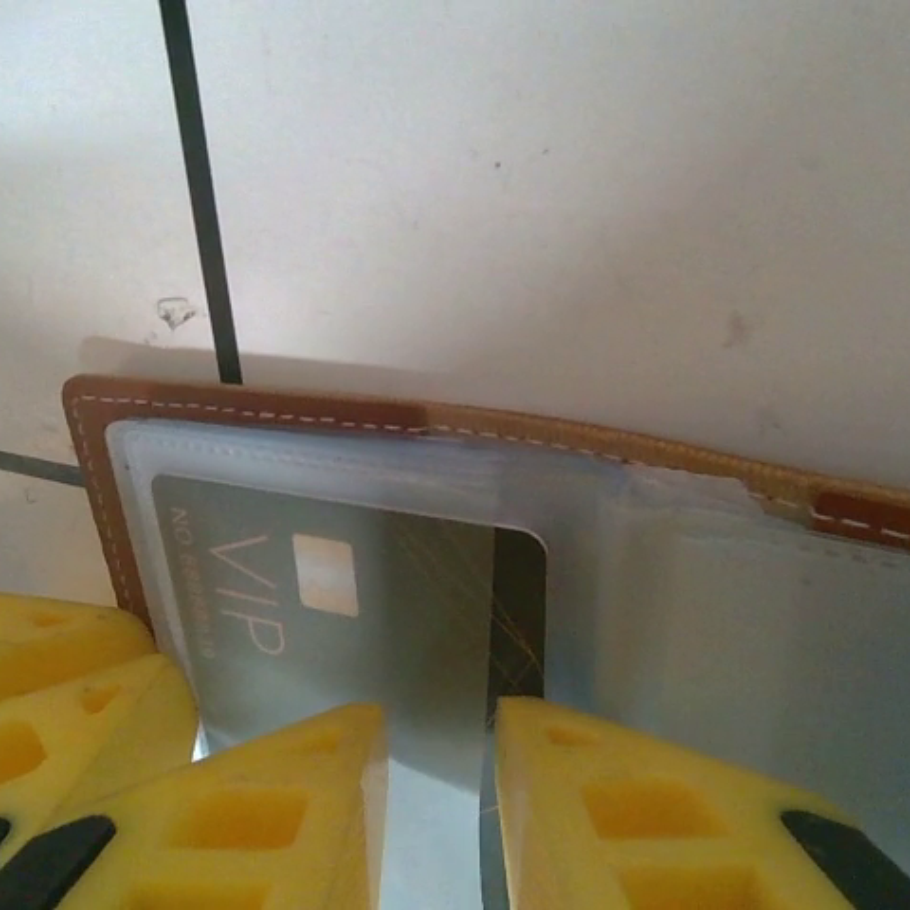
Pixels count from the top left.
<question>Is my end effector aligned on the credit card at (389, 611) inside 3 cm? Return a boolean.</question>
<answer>true</answer>
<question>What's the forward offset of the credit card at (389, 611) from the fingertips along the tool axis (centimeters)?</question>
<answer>about 0.6 cm</answer>
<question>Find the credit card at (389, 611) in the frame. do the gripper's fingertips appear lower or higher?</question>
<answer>lower</answer>
